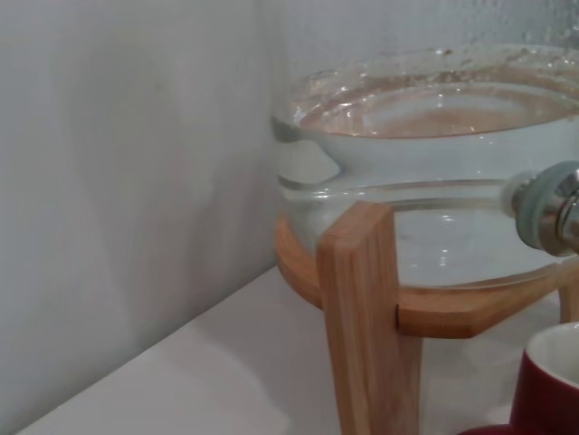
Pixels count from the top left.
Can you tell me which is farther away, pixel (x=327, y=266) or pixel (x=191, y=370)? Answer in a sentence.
Between pixel (x=191, y=370) and pixel (x=327, y=266), the one that lies farther from the camera is pixel (x=191, y=370).

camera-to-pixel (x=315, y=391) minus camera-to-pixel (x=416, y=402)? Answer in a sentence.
Along the optical axis, pixel (x=315, y=391) is offset behind pixel (x=416, y=402) by 79 millimetres.

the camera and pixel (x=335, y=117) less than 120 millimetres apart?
no

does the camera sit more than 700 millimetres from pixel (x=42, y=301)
no

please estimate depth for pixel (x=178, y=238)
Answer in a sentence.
Pixel (x=178, y=238) is at a depth of 394 millimetres.

